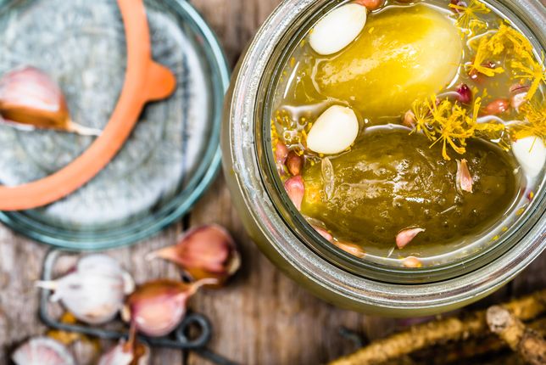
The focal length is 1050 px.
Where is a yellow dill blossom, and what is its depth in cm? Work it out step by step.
Pixel: (450, 123)
Edge pixels: (415, 116), (502, 129)
Size in pixels = sqrt((502 - 415)^2 + (129 - 116)^2) = 88 px
Physical size ≈ 2.8 cm
Distance = focal length * physical size / size in pixels = 1050 * 2.8 / 88 = 33.4 cm
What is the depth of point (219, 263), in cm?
44.9
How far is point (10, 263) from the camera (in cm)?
46.3
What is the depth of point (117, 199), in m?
0.455
